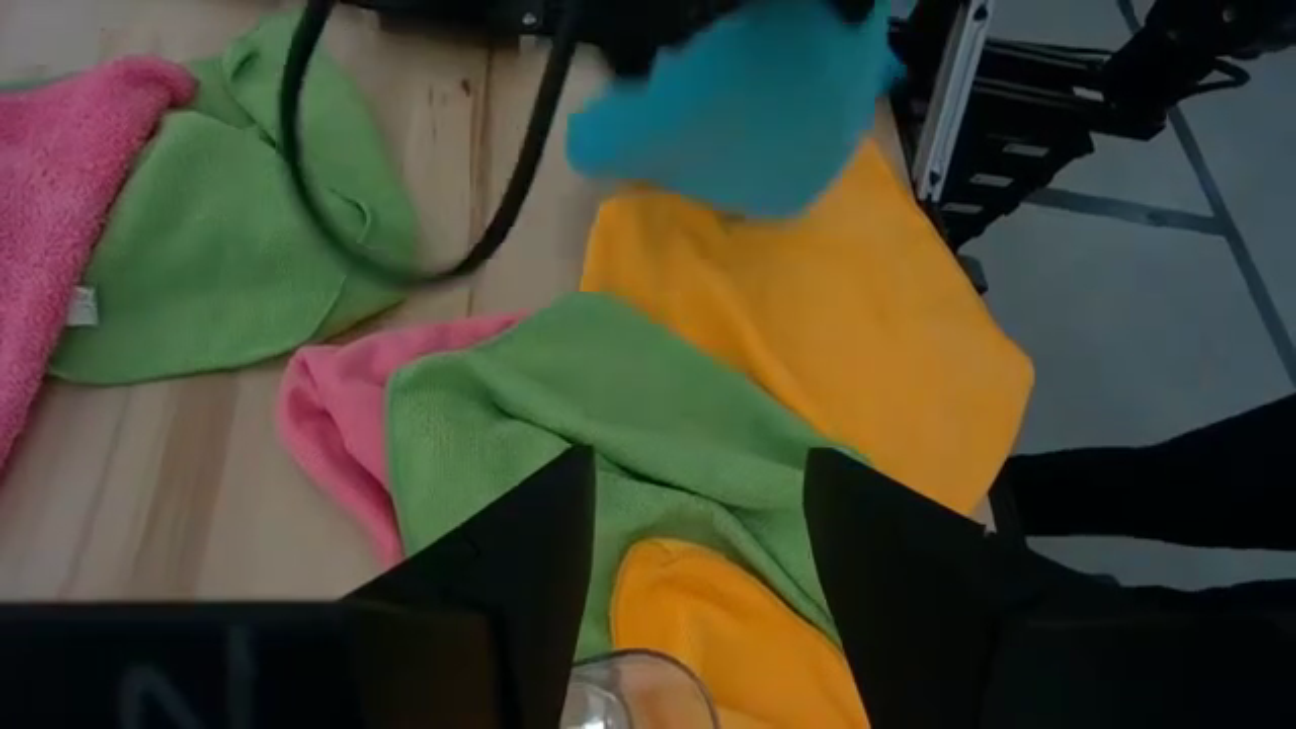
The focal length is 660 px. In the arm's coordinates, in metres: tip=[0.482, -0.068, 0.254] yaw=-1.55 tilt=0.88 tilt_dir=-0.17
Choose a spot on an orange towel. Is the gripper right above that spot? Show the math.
Orange towel: pixel (695, 610)
Going straight down, the gripper lands at: (563, 648)
Offset right in the image ~ 0.063 m
Offset up in the image ~ 0.018 m
Image right, in the arm's axes = (cos(yaw), sin(yaw)) = (cos(-1.55), sin(-1.55)) = (0.021, -1.000)
Image up, in the arm's axes = (-sin(yaw), cos(yaw)) = (1.000, 0.021)
Move = offset right * image right + offset up * image up = 0.063 * (0.021, -1.000) + 0.018 * (1.000, 0.021) = (0.019, -0.063) m
Goal = tip + move = (0.482, -0.068) + (0.019, -0.063) = (0.501, -0.131) m
Distance to move = sqrt(0.019**2 + (-0.063)**2) = 0.066 m
Lined up (within 0.02 m)? 0.066 >= 0.02, so no
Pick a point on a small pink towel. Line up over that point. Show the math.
Small pink towel: pixel (335, 375)
Going straight down, the gripper lands at: (563, 648)
Offset right in the image ~ -0.121 m
Offset up in the image ~ 0.112 m
Image right, in the arm's axes = (cos(yaw), sin(yaw)) = (cos(-1.55), sin(-1.55)) = (0.021, -1.000)
Image up, in the arm's axes = (-sin(yaw), cos(yaw)) = (1.000, 0.021)
Move = offset right * image right + offset up * image up = -0.121 * (0.021, -1.000) + 0.112 * (1.000, 0.021) = (0.109, 0.123) m
Goal = tip + move = (0.482, -0.068) + (0.109, 0.123) = (0.591, 0.055) m
Distance to move = sqrt(0.109**2 + 0.123**2) = 0.164 m
Lined up already (within 0.02 m)? 0.164 >= 0.02, so no
